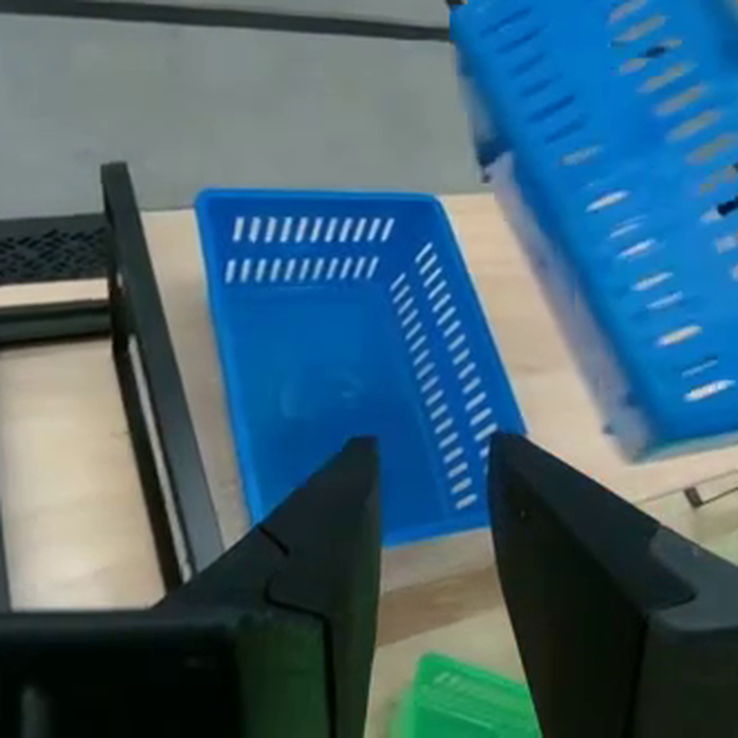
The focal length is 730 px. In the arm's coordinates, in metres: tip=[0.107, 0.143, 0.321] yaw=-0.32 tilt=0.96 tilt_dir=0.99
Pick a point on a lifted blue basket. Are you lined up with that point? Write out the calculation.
Lifted blue basket: pixel (696, 224)
Where the gripper would land if it went straight down: (162, 704)
Gap right in the picture ≈ 0.100 m
Gap up in the picture ≈ 0.101 m
Picture right, in the arm's axes = (cos(yaw), sin(yaw)) = (cos(-0.32), sin(-0.32)) = (0.949, -0.315)
Picture up, in the arm's axes = (-sin(yaw), cos(yaw)) = (0.315, 0.949)
Move = gap right · picture right + gap up · picture up = 0.100 · (0.949, -0.315) + 0.101 · (0.315, 0.949) = (0.127, 0.064) m
Target = tip + move = (0.107, 0.143) + (0.127, 0.064) = (0.234, 0.207) m
Length of the move = √(0.127² + 0.064²) = 0.142 m
Lined up (within 0.02 m)? 0.142 ≥ 0.02, so no
